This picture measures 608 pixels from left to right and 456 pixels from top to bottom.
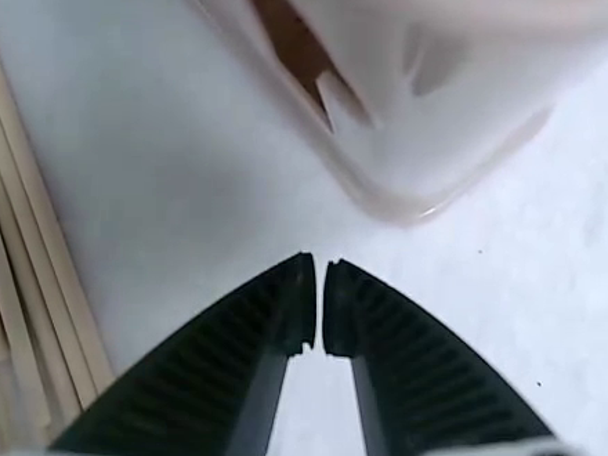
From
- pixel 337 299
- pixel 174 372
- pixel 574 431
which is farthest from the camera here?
pixel 574 431

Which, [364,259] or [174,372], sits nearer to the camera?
[174,372]

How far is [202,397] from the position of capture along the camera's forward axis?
9.5cm

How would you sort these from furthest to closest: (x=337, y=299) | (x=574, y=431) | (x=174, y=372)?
(x=574, y=431) → (x=337, y=299) → (x=174, y=372)

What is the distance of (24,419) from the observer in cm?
19.4

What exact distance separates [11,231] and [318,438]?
11.2 centimetres

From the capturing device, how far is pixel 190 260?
19.3 cm

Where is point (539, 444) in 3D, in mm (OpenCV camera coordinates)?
(31, 29, 82)

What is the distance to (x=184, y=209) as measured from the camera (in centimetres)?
19.5

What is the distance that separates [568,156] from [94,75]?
14.9 cm

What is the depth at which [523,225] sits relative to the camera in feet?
0.594

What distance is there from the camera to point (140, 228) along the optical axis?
196 mm

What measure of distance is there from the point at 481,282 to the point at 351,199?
46mm

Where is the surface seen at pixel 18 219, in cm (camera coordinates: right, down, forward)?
(-8.7, -0.3, 20.0)

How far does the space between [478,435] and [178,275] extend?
4.90 inches

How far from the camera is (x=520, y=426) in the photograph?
3.42 inches

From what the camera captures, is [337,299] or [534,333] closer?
[337,299]

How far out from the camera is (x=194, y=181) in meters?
0.195

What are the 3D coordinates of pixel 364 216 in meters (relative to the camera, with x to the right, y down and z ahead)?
(0.018, -0.004, 0.187)

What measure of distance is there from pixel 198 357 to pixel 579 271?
123 mm

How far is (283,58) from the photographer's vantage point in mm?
133

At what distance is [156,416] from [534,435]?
52 millimetres

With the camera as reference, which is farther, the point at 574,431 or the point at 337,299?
the point at 574,431
